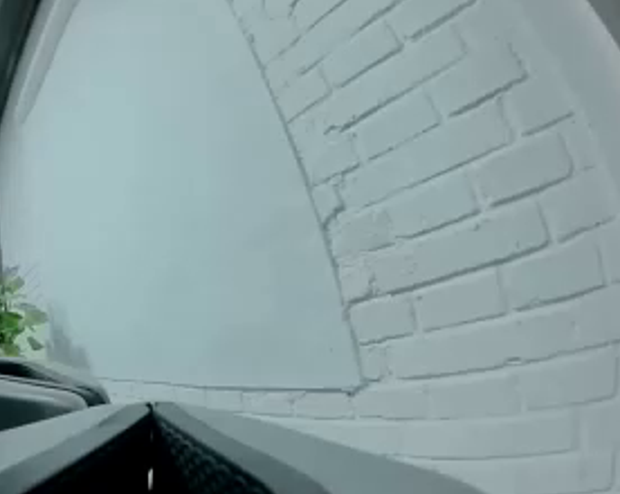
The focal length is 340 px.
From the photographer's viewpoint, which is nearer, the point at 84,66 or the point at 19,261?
the point at 84,66

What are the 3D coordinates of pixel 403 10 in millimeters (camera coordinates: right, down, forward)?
(163, -341, 479)

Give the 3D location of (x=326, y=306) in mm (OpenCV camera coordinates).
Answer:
(30, 98, 591)

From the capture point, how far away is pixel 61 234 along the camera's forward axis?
1.182 m

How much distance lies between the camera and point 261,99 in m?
0.623

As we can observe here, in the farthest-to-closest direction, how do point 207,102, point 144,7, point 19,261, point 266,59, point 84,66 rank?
1. point 19,261
2. point 84,66
3. point 144,7
4. point 207,102
5. point 266,59

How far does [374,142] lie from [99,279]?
3.213 feet

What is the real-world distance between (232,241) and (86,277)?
78.0cm

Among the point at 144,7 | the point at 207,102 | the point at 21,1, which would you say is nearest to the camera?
the point at 207,102

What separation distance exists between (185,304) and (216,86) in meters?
0.512

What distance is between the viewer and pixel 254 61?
62.0 centimetres

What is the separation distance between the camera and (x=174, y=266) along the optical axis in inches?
31.14

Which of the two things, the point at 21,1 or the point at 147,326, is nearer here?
the point at 147,326

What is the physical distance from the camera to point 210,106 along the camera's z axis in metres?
0.690

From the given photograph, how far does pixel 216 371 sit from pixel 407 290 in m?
0.459

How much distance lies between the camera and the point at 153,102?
786 millimetres

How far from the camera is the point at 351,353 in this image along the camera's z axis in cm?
57.2

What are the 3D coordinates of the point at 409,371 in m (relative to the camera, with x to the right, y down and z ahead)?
(0.156, 0.182, 0.528)

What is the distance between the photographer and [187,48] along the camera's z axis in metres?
0.707

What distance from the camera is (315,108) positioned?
0.572 meters

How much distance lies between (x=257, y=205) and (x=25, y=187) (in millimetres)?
1732

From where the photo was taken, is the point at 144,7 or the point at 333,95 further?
the point at 144,7

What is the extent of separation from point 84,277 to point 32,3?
171.9 cm
